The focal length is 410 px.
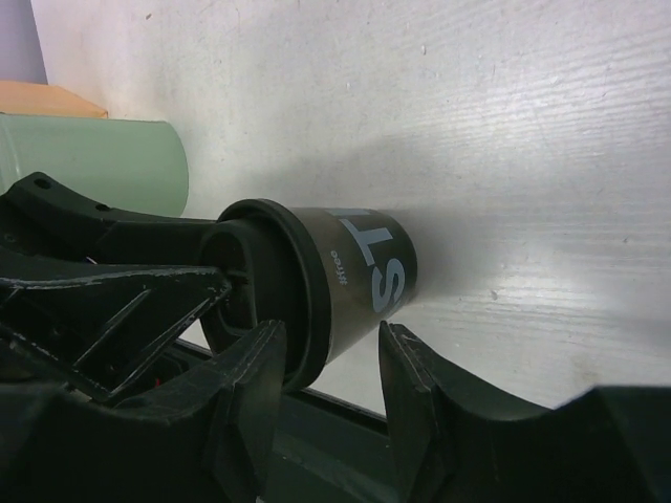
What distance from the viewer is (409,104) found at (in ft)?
0.73

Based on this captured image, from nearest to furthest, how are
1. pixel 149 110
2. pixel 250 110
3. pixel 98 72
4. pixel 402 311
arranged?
1. pixel 402 311
2. pixel 250 110
3. pixel 149 110
4. pixel 98 72

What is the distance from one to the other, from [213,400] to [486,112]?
0.596 ft

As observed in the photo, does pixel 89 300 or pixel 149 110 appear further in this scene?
pixel 149 110

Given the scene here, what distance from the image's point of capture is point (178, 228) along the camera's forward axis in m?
0.21

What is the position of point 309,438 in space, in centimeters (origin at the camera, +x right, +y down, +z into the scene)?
(-2.0, 16.1, 35.1)

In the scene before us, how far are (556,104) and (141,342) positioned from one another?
215 millimetres

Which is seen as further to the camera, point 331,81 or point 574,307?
point 331,81

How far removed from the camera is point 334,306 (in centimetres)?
16.5

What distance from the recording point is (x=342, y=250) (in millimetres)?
177

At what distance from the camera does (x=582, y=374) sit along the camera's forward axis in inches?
7.39

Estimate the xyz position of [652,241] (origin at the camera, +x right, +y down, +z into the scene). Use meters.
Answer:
(0.125, -0.003, 0.160)

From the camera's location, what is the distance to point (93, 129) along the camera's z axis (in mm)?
361

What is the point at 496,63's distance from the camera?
18.8 centimetres

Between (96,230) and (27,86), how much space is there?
1.744ft

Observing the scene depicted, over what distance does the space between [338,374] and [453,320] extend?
4.50 inches

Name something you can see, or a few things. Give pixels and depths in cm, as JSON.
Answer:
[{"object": "green cup", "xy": [94, 162], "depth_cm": 34.9}, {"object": "takeout coffee", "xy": [356, 275], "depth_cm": 18.0}, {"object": "table", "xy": [503, 126], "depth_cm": 19.1}]

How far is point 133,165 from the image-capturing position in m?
0.37
